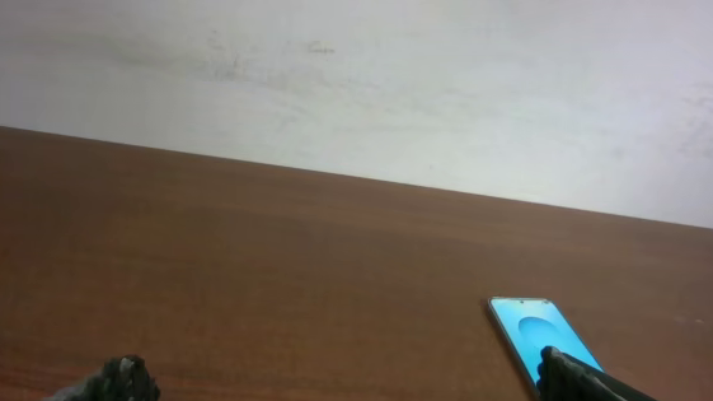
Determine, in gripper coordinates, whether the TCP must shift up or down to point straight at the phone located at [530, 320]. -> down
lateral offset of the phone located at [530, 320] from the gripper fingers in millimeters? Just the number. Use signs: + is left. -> -168
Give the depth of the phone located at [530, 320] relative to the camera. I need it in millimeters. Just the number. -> 379
